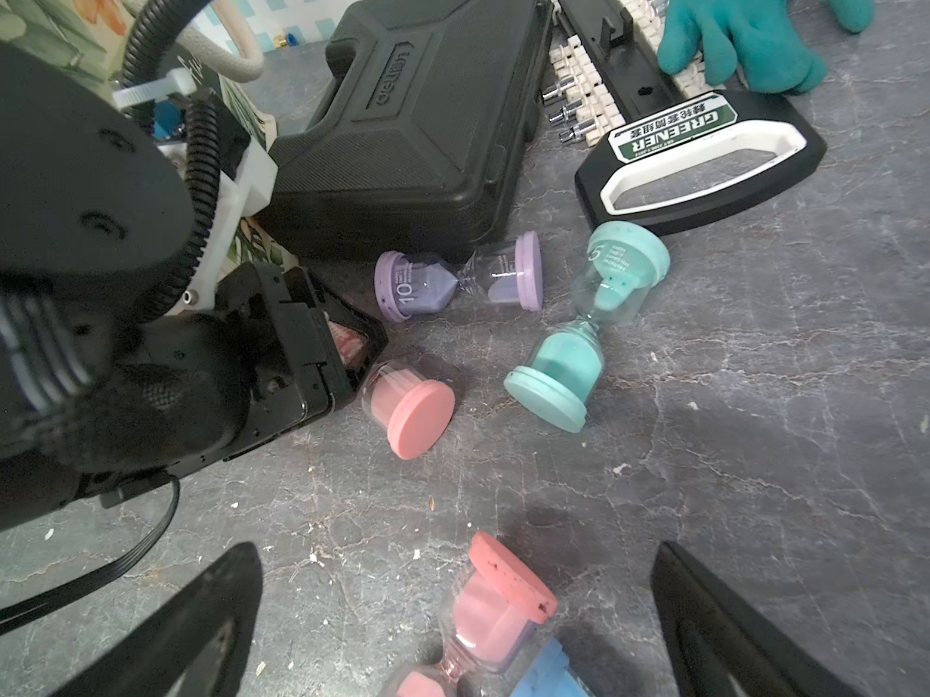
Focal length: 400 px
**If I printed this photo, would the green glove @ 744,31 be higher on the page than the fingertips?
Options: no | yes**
yes

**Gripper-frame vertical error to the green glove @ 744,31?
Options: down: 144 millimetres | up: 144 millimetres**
up: 144 millimetres

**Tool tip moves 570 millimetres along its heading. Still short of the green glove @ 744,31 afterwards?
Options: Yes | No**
No

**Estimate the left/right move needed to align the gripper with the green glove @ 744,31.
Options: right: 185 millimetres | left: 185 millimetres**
right: 185 millimetres

